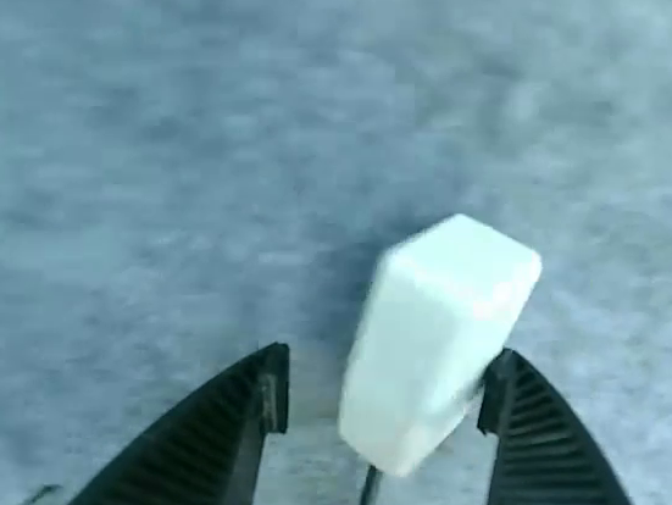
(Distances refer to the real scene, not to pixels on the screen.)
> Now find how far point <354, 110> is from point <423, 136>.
15 mm.
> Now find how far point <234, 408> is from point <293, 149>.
51 mm.
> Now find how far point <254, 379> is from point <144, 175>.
46 mm.
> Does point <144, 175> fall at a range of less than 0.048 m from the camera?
No.
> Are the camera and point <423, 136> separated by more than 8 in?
No.
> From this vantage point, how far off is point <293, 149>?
109 mm.
